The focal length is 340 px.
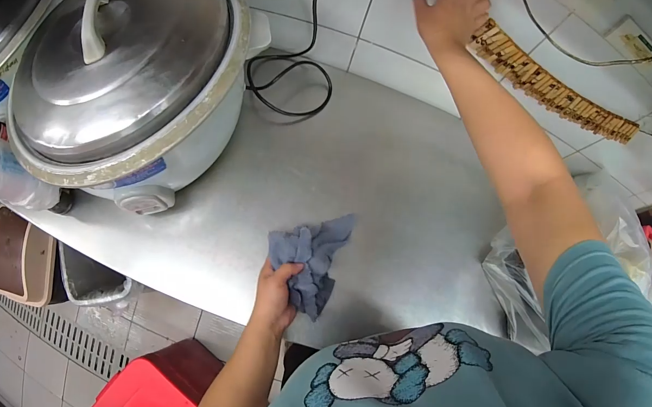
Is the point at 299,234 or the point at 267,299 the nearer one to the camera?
the point at 267,299

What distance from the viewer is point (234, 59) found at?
16.46 inches

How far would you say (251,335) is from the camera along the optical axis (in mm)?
460

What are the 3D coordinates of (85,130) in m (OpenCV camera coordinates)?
(-0.309, -0.097, 0.341)

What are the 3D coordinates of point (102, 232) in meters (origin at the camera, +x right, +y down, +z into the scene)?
(-0.461, 0.055, 0.576)

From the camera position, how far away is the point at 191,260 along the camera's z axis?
1.967ft

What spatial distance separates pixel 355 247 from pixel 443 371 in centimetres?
41.7

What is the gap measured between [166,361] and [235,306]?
0.455 metres

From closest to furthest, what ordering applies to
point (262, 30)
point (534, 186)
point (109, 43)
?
point (534, 186) < point (109, 43) < point (262, 30)

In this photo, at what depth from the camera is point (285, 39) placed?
2.232 feet

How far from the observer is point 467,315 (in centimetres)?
64.7

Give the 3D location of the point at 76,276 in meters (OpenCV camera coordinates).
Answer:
(-0.803, 0.223, 0.833)

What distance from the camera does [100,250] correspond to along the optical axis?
56.0 centimetres

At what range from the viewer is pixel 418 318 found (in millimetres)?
632

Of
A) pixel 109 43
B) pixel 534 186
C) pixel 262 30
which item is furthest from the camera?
pixel 262 30

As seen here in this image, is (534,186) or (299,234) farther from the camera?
(299,234)

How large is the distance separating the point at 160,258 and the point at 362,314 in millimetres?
410

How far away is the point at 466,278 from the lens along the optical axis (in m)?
0.668

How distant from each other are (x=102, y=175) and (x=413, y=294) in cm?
58.8

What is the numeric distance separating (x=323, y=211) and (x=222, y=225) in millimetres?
198

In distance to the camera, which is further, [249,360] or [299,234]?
[299,234]

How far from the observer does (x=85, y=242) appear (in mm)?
559

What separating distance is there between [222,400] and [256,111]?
57.1 centimetres
